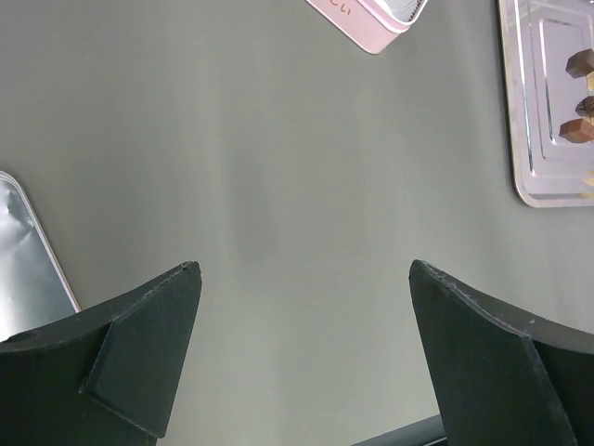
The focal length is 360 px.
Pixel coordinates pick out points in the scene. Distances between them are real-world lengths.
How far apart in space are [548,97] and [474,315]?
53.3cm

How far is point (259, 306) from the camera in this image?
333 millimetres

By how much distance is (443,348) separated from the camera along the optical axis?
113 mm

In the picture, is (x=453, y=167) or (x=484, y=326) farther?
(x=453, y=167)

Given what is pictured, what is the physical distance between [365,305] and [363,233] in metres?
0.07

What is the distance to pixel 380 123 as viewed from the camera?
0.39 metres

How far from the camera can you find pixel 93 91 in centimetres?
29.4

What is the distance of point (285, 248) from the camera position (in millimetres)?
345

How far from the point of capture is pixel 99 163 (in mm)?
293

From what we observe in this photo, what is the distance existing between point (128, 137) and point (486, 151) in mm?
401

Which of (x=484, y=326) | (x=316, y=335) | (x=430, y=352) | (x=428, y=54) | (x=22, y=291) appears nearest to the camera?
(x=484, y=326)

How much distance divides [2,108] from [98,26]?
10.0 cm

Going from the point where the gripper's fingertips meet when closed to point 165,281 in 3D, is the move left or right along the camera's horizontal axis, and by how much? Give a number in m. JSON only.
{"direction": "left", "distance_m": 0.045}

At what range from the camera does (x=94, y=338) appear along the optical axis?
76 millimetres

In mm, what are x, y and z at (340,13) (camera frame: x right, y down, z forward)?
(39, -210, 361)

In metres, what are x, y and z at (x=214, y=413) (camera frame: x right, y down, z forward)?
(-0.076, 0.166, 0.314)

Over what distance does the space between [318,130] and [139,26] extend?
183 mm

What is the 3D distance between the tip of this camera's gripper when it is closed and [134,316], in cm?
7.2

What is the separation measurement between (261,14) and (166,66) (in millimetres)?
109

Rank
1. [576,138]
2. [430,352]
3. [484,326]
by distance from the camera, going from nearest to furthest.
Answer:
1. [484,326]
2. [430,352]
3. [576,138]

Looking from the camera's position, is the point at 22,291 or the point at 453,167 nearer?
the point at 22,291

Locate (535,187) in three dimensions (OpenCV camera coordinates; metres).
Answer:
(0.306, -0.048, 0.470)

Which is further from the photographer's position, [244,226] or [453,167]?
[453,167]

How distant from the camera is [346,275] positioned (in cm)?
36.6

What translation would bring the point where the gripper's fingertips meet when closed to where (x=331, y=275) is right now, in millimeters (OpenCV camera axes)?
(29, 32, 211)

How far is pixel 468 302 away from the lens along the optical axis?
3.83 inches

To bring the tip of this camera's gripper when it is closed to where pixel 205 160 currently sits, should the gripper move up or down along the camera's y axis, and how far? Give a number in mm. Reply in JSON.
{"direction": "up", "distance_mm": 76}
